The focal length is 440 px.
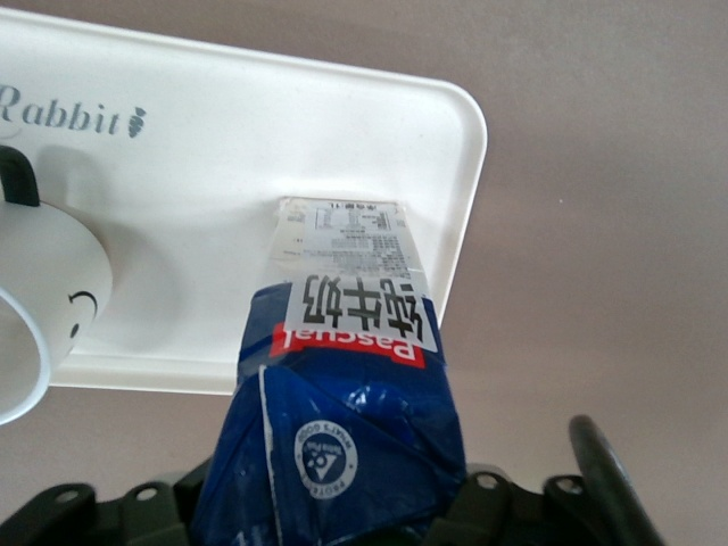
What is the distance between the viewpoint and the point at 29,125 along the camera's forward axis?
0.230m

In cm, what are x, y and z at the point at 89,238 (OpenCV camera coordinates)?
(-15.8, -2.1, 24.8)

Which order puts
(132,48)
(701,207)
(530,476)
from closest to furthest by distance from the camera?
(132,48) → (701,207) → (530,476)

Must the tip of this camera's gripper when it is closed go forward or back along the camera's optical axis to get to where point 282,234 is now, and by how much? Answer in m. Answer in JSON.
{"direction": "forward", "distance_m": 0.043}

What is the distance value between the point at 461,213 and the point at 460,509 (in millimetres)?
203

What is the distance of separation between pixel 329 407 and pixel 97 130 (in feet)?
0.706

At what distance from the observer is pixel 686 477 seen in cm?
43.0

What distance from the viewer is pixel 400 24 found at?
9.12 inches

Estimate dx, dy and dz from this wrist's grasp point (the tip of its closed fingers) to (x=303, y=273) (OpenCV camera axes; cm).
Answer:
(-1.3, -6.0, 0.3)

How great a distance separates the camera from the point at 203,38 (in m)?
0.225

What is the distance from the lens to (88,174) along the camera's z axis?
0.244m

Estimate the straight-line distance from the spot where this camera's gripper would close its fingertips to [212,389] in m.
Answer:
0.178

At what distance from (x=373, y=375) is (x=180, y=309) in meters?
0.209

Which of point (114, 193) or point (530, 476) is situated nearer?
point (114, 193)

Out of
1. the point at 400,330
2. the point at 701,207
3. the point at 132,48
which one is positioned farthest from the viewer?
the point at 701,207

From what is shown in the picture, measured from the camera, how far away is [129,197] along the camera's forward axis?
0.827ft

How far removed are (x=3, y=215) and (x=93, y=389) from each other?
0.145 metres

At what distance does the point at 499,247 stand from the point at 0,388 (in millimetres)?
289

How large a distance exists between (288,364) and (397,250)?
9.6 cm

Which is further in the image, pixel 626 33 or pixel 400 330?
pixel 626 33

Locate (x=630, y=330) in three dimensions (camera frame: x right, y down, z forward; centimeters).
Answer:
(20.6, 4.3, 34.0)

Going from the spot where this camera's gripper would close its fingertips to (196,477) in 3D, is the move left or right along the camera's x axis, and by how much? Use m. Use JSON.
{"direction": "left", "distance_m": 0.033}

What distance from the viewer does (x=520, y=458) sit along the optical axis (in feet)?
1.287

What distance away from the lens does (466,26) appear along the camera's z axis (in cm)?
23.5

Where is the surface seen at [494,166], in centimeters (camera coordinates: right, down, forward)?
(7.9, -6.7, 27.1)

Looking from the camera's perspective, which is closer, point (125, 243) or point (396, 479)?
point (396, 479)

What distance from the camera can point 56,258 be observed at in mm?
217
